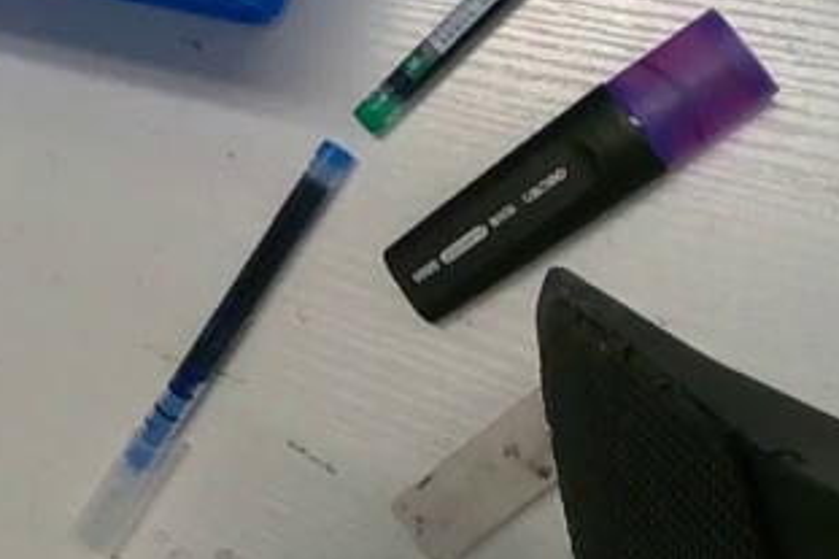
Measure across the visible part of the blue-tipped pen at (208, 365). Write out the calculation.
Real span ≈ 14.5 cm
Opposite edges: (90, 549), (350, 148)
Apparent span = √((350 − 90)² + (549 − 148)²) = 478 px
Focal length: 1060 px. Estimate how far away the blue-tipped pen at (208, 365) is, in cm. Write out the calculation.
Distance = focal length × real span / apparent span = 1060 × 14.5 / 478 = 32.2 cm
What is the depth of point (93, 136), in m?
0.331
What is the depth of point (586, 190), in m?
0.261
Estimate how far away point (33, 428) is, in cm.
33.1
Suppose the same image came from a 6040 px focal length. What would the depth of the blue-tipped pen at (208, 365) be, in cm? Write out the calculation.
Distance = focal length × real span / apparent span = 6040 × 14.5 / 478 = 183.2 cm
